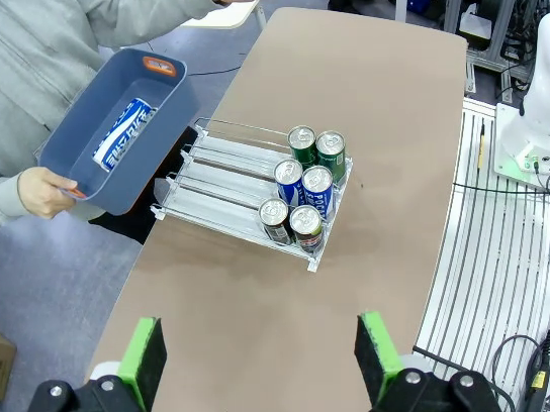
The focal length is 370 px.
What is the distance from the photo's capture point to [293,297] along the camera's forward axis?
2.202 feet

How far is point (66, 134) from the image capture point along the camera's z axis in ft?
2.101

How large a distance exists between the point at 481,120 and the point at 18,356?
8.085 feet

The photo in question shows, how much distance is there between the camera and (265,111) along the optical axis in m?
0.870

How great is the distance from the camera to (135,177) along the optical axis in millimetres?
622

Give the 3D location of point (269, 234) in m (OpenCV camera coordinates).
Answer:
(-0.010, 0.051, 0.643)

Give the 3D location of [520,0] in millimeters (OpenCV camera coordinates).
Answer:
(1653, -1371, 1755)

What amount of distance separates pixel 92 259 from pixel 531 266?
1.949m

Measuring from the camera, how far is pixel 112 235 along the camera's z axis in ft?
6.037

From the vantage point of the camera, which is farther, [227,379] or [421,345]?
[421,345]

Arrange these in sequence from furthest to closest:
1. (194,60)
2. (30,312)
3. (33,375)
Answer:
1. (194,60)
2. (30,312)
3. (33,375)

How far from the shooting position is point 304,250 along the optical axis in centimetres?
67.3

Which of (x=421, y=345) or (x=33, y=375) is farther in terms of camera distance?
(x=33, y=375)

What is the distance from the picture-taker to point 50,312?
1704 mm

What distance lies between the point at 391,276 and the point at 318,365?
213mm

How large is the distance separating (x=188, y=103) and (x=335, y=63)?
0.445m

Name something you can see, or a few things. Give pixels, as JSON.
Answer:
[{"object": "blue-and-white can", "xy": [124, 133]}]

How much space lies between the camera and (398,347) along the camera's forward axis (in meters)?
0.597
